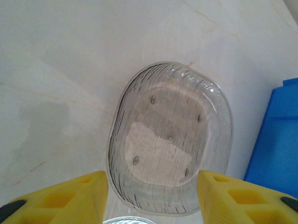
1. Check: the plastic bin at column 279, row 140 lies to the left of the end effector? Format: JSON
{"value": false}
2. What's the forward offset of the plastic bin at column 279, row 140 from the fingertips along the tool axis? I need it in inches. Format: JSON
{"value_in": 5.1}
